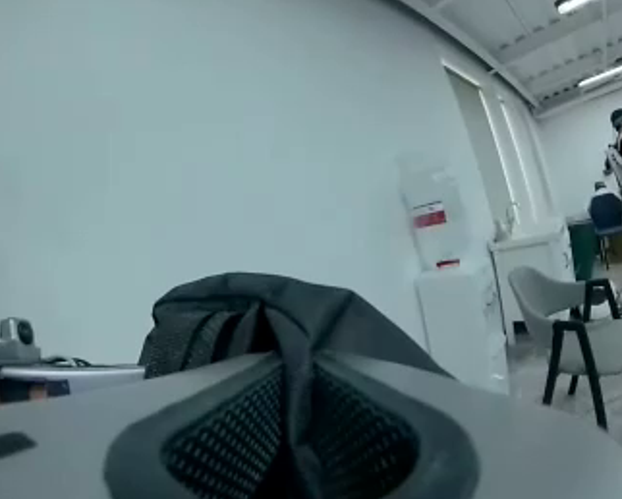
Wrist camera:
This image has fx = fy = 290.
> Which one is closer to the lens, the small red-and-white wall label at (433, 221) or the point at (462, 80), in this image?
small red-and-white wall label at (433, 221)
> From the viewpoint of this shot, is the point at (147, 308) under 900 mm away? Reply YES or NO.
YES
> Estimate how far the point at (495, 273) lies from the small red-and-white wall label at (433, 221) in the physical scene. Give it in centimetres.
110.6
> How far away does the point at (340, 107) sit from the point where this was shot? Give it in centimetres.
120.7
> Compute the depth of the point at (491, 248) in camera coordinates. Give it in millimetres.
1915
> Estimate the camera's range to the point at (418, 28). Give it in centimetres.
195.1
